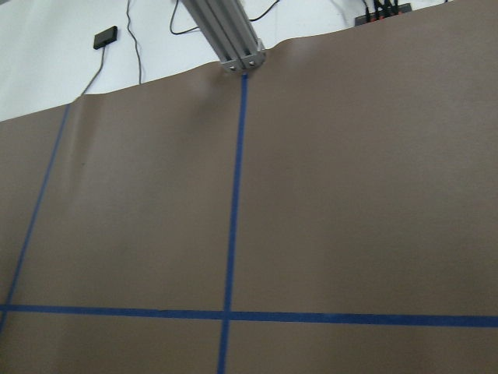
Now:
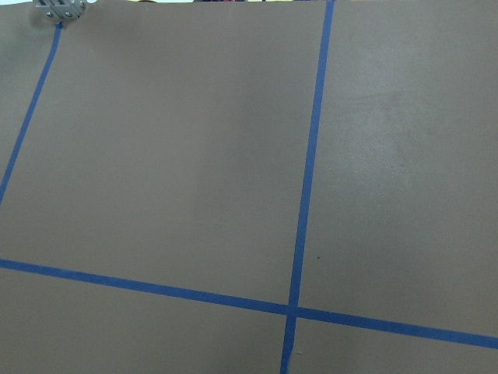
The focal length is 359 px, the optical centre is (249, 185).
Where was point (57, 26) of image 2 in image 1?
[243, 76]
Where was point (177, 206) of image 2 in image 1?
[446, 227]
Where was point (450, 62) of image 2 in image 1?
out of view
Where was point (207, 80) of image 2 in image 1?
[428, 91]
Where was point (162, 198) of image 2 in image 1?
[423, 221]
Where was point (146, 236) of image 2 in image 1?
[419, 265]
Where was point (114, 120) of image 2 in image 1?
[334, 151]
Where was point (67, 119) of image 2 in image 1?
[281, 160]
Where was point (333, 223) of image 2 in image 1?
out of view
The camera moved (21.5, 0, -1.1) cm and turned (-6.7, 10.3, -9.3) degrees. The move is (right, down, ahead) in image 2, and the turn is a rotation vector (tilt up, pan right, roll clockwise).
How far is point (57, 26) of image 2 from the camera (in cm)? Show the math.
Match in image 1: (243, 76)
Lens distortion: small
With the camera's turn undone = (243, 76) rotated by (6.7, -10.3, 9.3) degrees = (199, 21)
Shift in x = 199 - 57 = 142 px
Pixels from centre = 199 - 249 = -50 px
Depth = (focal length · move right - pixels from centre · move ahead) / shift = (359 · 21.5 - (-50) · (-1.1)) / 142 = (7718.5 - 55) / 142 = 7663.5 / 142 = 54.0 cm
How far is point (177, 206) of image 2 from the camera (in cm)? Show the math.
Match in image 1: (446, 227)
Lens distortion: small
With the camera's turn undone = (446, 227) rotated by (6.7, -10.3, 9.3) degrees = (362, 207)
Shift in x = 362 - 177 = 185 px
Pixels from centre = 362 - 249 = 113 px
Depth = (focal length · move right - pixels from centre · move ahead) / shift = (359 · 21.5 - 113 · (-1.1)) / 185 = (7718.5 - (-124.3)) / 185 = 7842.8 / 185 = 42.4 cm
